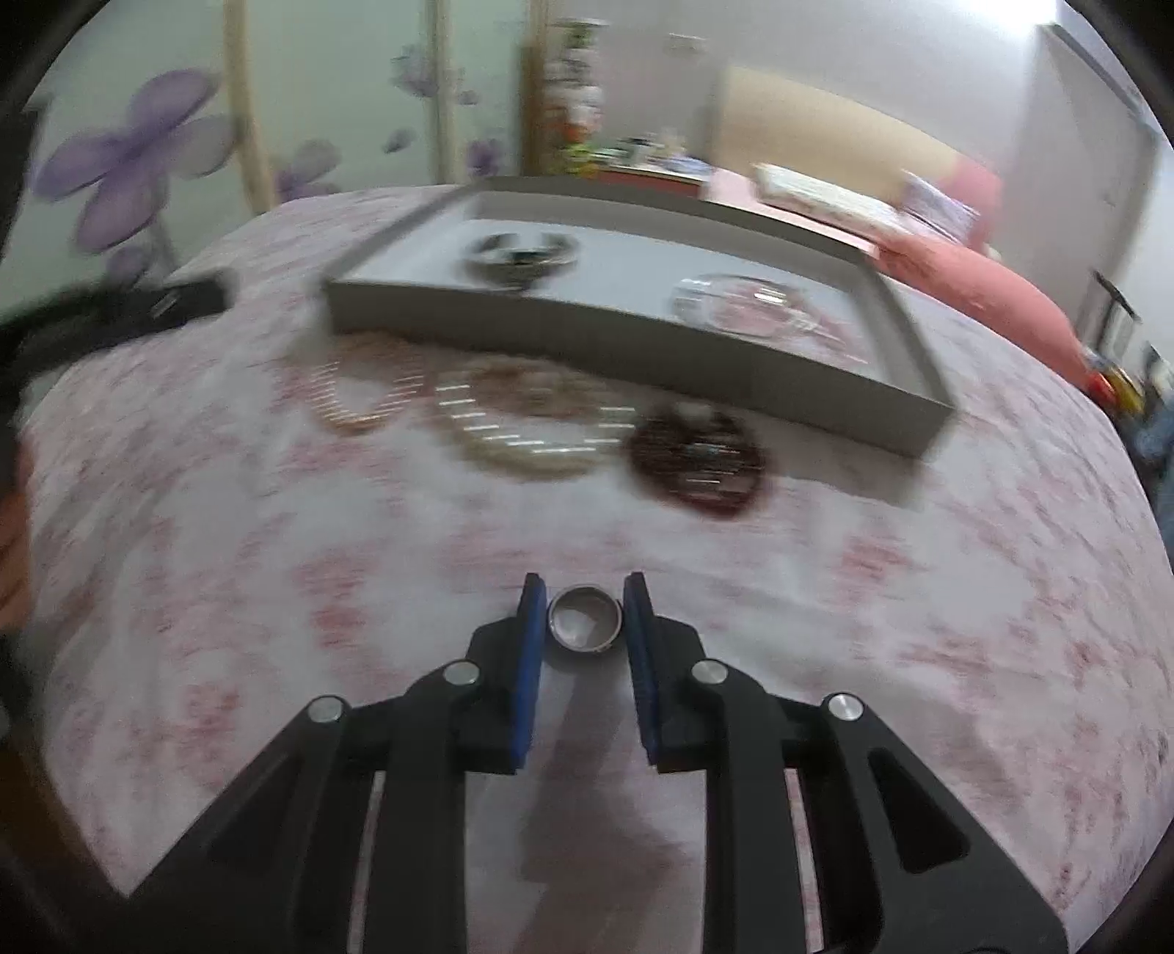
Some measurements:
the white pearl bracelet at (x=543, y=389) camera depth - 19.0 cm
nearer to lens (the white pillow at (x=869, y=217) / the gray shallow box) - the gray shallow box
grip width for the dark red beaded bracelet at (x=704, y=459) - 5.1 cm
